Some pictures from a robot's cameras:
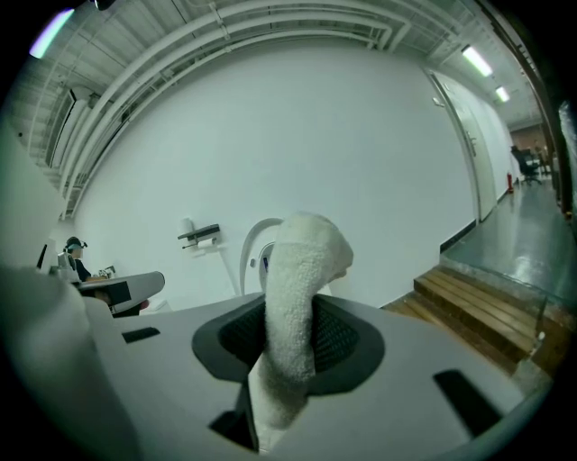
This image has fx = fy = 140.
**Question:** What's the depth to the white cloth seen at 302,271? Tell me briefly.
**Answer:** Roughly 8.9 centimeters from the viewpoint.

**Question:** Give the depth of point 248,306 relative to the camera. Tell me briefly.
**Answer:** Around 7.9 centimeters.

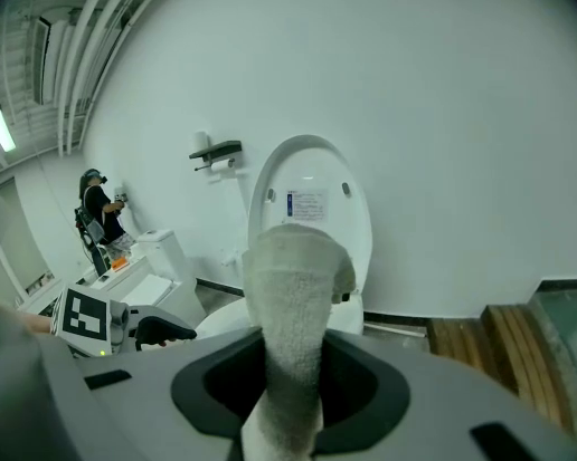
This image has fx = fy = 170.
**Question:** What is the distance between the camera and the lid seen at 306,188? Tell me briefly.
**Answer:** That's 56.7 centimeters.

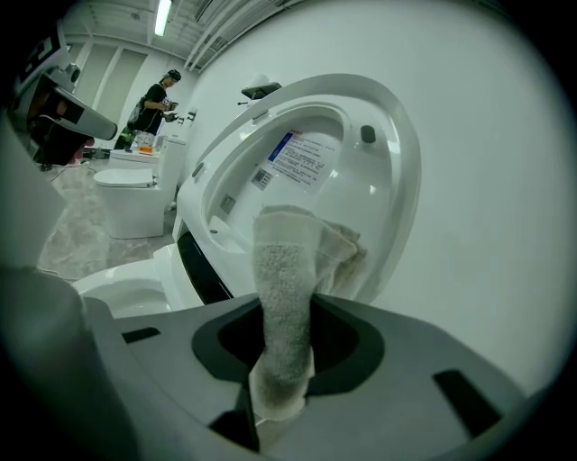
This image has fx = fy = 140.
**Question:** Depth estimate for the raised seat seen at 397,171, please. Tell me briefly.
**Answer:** Roughly 15.8 centimeters from the viewpoint.

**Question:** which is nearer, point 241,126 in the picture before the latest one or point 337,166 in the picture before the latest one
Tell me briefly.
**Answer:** Point 337,166 in the picture before the latest one is in front.

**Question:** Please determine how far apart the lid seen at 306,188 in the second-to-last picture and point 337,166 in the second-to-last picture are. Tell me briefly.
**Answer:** roughly 12.4 centimeters

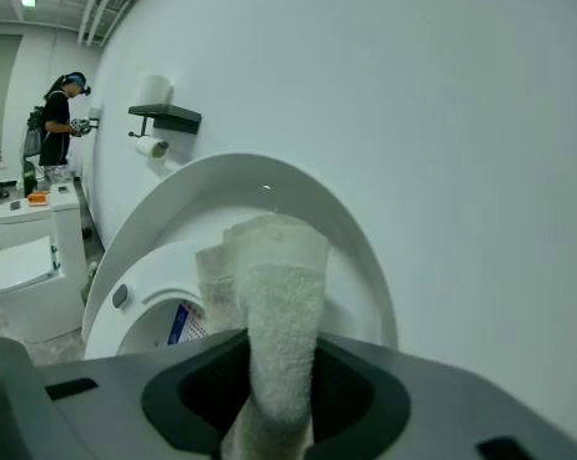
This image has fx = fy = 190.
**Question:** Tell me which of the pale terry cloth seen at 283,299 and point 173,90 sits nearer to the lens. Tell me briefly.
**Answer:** It looks like the pale terry cloth seen at 283,299 is nearer.

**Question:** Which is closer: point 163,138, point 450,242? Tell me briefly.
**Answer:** That's point 450,242.

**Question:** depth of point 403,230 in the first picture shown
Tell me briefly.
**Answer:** Maybe 83.5 centimeters.

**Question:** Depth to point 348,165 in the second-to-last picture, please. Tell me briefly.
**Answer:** The camera is 17.9 centimeters from point 348,165 in the second-to-last picture.

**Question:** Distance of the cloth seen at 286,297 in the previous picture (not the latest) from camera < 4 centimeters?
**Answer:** No.

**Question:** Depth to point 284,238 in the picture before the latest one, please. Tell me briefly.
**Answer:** Approximately 8.5 centimeters.

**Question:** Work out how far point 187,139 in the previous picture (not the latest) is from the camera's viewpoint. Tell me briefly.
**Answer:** Around 134.1 centimeters.

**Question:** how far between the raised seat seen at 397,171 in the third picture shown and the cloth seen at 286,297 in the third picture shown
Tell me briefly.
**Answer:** Somewhere around 21.7 centimeters.

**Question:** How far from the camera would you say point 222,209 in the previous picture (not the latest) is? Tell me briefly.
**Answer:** Its depth is about 32.2 centimeters.

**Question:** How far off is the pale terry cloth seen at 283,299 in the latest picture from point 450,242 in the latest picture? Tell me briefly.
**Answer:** It comes to 23.3 centimeters.

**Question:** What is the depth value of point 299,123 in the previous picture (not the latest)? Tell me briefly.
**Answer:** It's about 25.5 centimeters away.

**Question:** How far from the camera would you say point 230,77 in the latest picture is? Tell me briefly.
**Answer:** Approximately 32.5 centimeters.

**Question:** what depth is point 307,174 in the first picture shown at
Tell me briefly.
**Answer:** Estimated at 80.2 centimeters.

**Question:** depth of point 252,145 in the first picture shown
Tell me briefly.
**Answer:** Point 252,145 in the first picture shown sits about 78.3 centimeters away.

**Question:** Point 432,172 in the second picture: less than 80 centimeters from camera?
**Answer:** Yes.

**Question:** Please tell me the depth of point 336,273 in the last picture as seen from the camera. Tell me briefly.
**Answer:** Approximately 13.7 centimeters.

